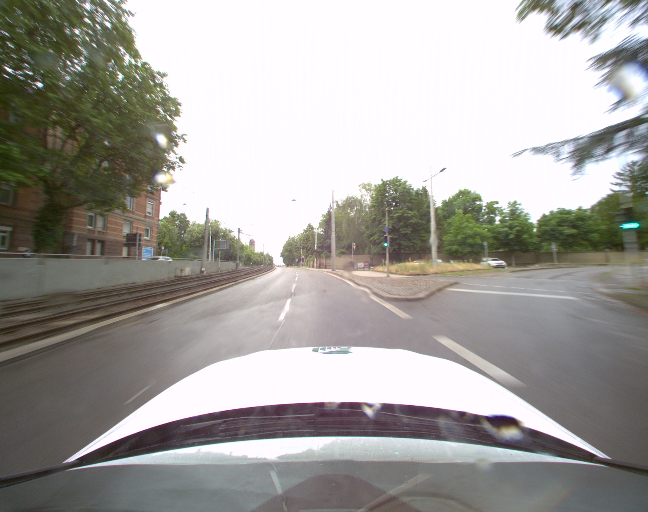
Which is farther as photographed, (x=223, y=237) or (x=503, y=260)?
(x=223, y=237)

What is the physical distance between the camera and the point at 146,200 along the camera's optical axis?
114ft

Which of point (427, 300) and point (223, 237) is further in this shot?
point (223, 237)

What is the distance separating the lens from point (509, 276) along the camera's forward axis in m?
14.4

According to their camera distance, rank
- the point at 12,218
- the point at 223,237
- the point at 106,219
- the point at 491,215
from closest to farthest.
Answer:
the point at 12,218
the point at 106,219
the point at 491,215
the point at 223,237

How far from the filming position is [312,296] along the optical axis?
9.14 metres

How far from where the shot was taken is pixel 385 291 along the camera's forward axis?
9.14m

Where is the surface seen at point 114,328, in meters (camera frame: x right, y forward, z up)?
(-4.85, 5.51, -1.65)

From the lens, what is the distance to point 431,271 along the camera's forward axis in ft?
57.2

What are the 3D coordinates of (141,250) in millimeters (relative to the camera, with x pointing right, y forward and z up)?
(-26031, 33705, 551)

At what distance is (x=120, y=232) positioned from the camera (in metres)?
30.6

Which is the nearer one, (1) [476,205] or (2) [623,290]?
(2) [623,290]

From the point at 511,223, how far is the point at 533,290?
32.4 metres

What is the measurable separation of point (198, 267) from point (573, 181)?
102 ft

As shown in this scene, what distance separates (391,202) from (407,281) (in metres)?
30.6

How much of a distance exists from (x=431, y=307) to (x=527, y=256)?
42.8m

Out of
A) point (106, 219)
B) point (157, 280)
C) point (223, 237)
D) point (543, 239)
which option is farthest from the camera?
point (223, 237)

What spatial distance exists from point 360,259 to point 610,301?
37.9m

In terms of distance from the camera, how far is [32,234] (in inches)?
866

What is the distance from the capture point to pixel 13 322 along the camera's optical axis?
6.66 m

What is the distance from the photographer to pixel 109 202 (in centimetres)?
2167

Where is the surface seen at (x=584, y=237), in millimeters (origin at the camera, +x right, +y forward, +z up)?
(35134, 33316, 2337)

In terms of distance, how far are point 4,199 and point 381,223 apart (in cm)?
3957
